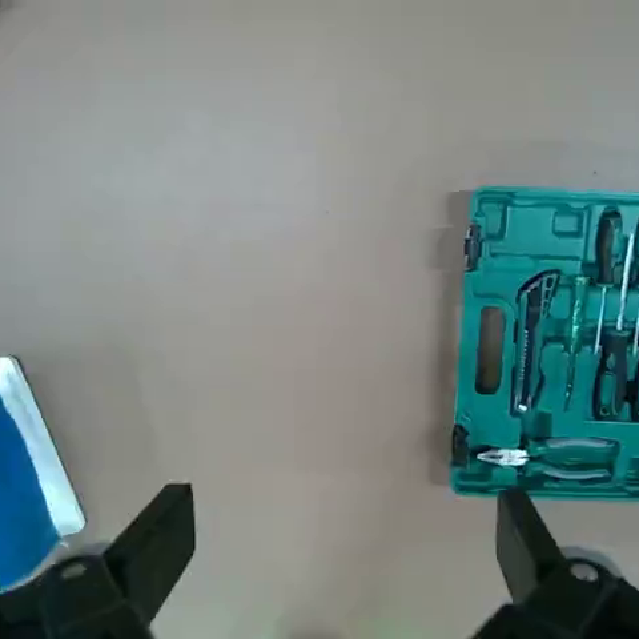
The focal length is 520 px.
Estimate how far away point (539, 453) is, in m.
0.610
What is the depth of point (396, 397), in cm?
61.7
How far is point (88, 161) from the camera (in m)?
0.569
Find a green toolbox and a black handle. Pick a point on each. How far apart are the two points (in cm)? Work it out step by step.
Green toolbox: at (630, 333), depth ≈ 57.3 cm
Black handle: at (611, 376), depth ≈ 58.3 cm
Difference across the image ≈ 5.1 cm
Depth difference = 58.3 - 57.3 = 1.0 cm
Straight-line distance = √(difference across the image² + depth difference²) = √(5.1² + 1.0²) = 5.2 cm
